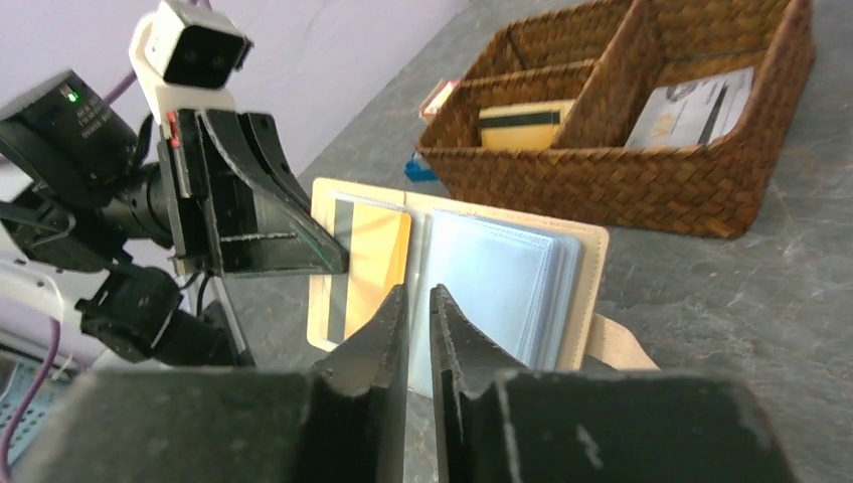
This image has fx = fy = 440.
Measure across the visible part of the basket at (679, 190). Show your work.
True size: about 15.1 cm
Edge pixels: (616, 32), (616, 224)
Size in the image = 224 - 32 = 192 px
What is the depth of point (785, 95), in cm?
27.2
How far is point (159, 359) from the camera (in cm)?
48.3
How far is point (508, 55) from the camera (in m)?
0.47
